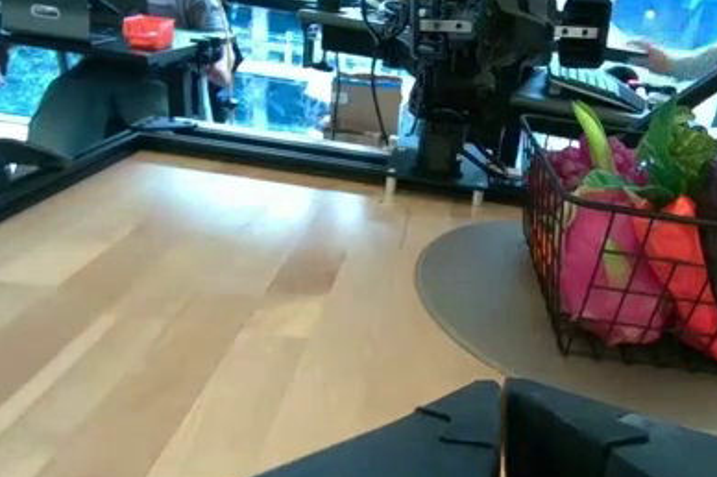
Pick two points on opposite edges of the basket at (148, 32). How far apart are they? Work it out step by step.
True span: about 14.1 cm
Edge pixels: (124, 33), (174, 33)
Span in pixels = 174 - 124 = 50 px
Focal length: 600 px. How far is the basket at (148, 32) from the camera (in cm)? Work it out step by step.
Distance = focal length * true span / span in pixels = 600 * 14.1 / 50 = 169.2 cm
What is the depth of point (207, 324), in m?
0.405
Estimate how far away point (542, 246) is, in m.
0.530
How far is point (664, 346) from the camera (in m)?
0.473
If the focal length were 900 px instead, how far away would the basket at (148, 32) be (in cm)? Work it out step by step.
Distance = focal length * true span / span in pixels = 900 * 14.1 / 50 = 253.8 cm
